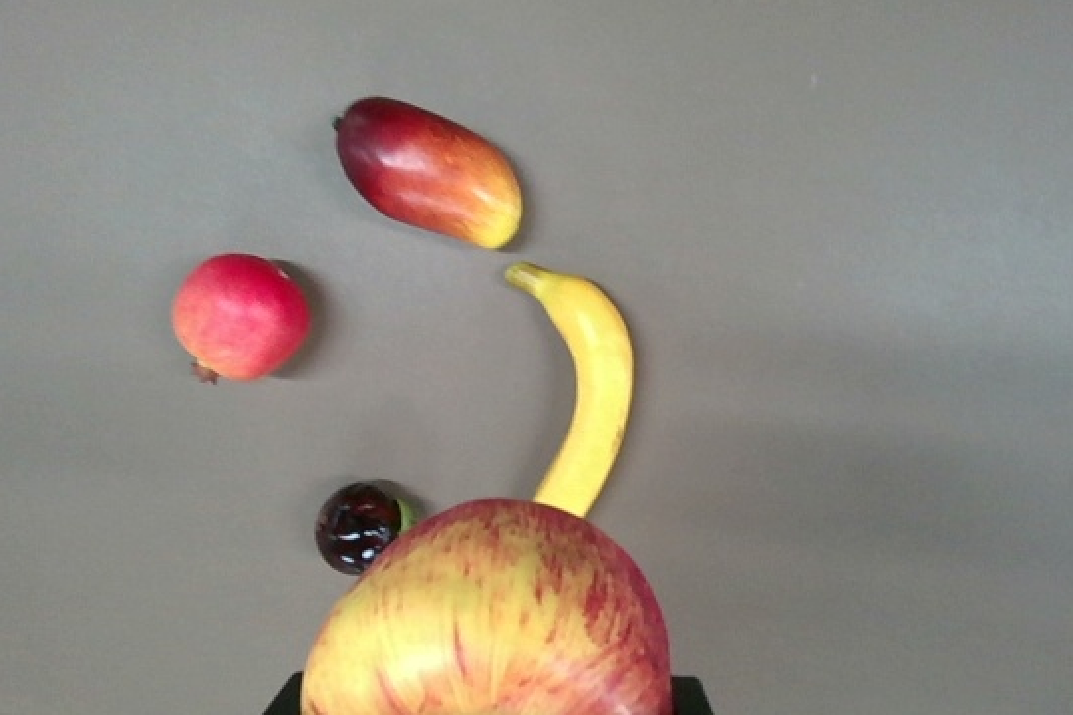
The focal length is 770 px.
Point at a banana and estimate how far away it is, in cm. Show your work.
Position in the image: (583, 312)
Edges: (563, 273), (593, 504)
Size in pixels = sqrt((593 - 563)**2 + (504 - 273)**2) = 233 px
Physical size ~ 15.0 cm
Distance = focal length * physical size / size in pixels = 770 * 15.0 / 233 = 49.6 cm
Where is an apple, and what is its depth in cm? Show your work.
Position in the image: (489, 712)
Edges: (303, 704), (670, 704)
Size in pixels = 670 - 303 = 367 px
Physical size ~ 6.3 cm
Distance = focal length * physical size / size in pixels = 770 * 6.3 / 367 = 13.2 cm
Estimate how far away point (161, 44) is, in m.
0.489
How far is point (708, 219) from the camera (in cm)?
49.5
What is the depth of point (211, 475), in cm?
55.2
